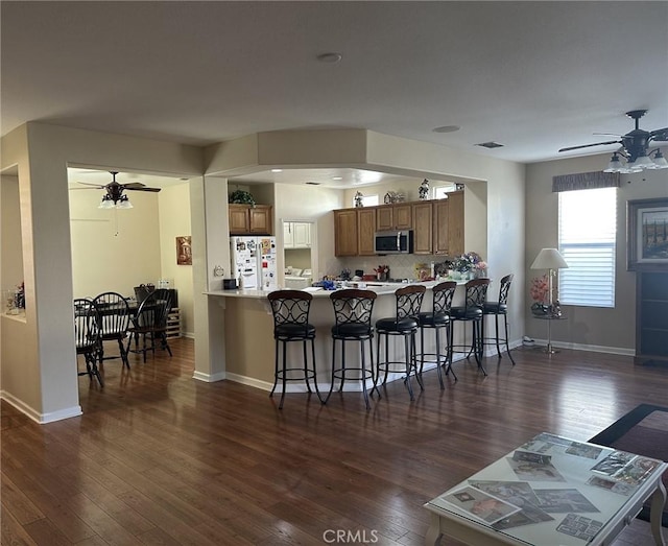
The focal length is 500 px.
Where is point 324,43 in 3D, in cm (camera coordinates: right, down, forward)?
(-6, -128, 282)

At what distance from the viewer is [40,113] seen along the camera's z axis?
13.5 feet

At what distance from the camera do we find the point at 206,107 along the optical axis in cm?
405

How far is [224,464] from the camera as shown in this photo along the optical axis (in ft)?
11.4

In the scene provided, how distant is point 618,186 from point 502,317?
225 cm

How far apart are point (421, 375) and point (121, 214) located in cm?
593

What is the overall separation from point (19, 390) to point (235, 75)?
381cm

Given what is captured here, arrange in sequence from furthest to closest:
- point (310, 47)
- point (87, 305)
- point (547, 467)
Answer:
point (87, 305) → point (310, 47) → point (547, 467)

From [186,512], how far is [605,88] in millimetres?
4088

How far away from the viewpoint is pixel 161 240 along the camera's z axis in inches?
358

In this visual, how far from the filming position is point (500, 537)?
1.79 metres

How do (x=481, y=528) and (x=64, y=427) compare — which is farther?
(x=64, y=427)

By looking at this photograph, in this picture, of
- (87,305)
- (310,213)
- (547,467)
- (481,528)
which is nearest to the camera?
(481,528)

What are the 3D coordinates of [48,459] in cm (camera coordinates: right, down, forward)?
(-206, 135, 364)

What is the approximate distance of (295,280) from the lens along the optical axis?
948 cm

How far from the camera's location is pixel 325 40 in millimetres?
2779

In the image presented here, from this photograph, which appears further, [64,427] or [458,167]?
[458,167]

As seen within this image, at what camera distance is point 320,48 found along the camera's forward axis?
2895 millimetres

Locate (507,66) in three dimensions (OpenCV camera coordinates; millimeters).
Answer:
(1125, -1337, 3266)

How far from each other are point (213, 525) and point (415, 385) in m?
3.09

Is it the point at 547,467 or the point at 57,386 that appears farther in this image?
the point at 57,386

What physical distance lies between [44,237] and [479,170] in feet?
16.3

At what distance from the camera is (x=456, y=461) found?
3.44m
